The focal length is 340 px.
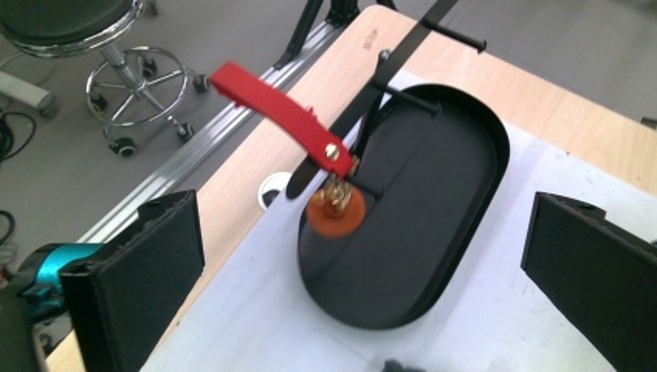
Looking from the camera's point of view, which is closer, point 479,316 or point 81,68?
point 479,316

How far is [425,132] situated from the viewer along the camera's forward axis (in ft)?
1.356

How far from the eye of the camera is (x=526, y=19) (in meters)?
1.450

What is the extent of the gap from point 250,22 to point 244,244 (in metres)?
1.278

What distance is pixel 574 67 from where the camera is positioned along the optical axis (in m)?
1.342

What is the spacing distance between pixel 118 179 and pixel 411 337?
1.090 metres

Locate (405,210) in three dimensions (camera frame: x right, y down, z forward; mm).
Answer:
(84, 26, 371)

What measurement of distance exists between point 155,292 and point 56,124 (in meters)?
1.439

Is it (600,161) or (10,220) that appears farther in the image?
(10,220)

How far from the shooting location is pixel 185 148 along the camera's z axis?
1.120 metres

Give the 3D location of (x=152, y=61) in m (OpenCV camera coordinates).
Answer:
(-0.638, -0.453, 1.210)

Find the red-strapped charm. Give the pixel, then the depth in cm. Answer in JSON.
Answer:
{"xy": [337, 210], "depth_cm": 23.0}

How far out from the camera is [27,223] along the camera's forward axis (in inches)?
40.12

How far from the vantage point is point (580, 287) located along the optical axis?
76 millimetres

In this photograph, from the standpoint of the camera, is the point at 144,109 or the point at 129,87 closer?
the point at 129,87

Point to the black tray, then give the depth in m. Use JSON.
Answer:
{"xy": [467, 233], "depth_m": 0.359}

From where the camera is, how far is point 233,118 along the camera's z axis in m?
1.171

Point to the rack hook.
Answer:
(364, 186)

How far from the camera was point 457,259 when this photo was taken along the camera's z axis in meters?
0.343

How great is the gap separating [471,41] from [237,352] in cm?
31.9
